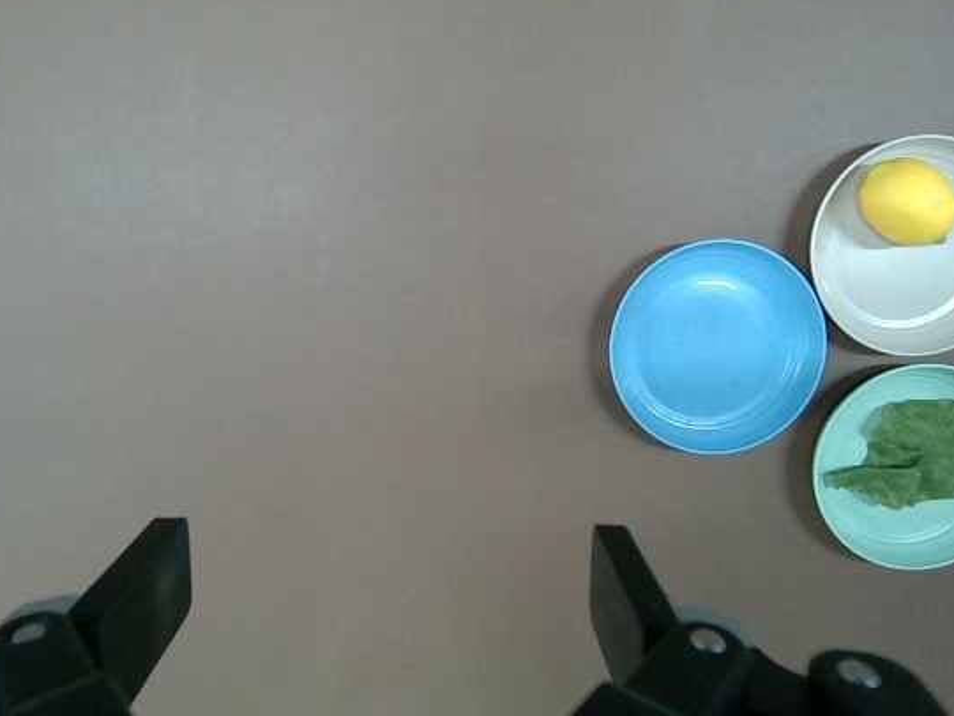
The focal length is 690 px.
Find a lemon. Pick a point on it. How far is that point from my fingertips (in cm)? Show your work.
Where the fingertips would meet: at (391, 558), depth ≈ 16.4 cm
Lemon: at (907, 202), depth ≈ 56.2 cm
Ahead = object depth − fingertip depth = 56.2 − 16.4 = 39.8 cm
Right of the fingertips ≈ 40.2 cm
Down from the fingertips ≈ -14.3 cm
Total distance = √(ahead² + right² + down²) = √(39.8² + 40.2² + (-14.3)²) = 58.3 cm
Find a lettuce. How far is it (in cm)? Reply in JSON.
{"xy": [921, 455], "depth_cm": 63.3}
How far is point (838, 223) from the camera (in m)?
0.619
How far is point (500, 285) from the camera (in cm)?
64.0
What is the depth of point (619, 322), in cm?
62.6
